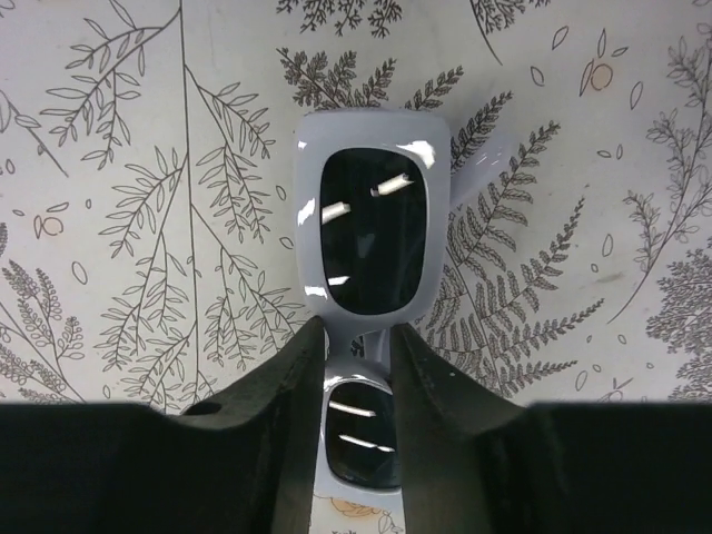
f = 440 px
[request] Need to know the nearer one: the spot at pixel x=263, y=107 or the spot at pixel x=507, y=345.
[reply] the spot at pixel x=263, y=107
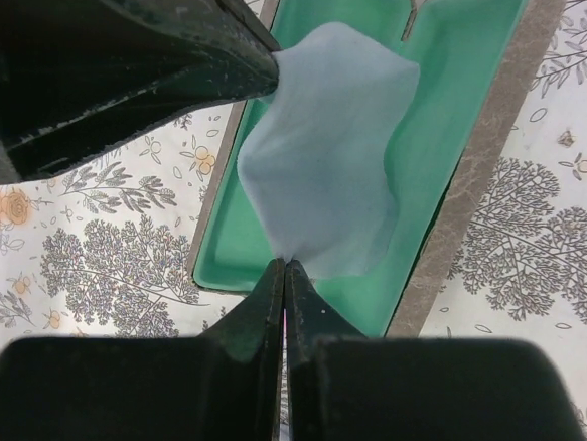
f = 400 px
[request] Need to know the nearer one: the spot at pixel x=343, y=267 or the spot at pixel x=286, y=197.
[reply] the spot at pixel x=286, y=197
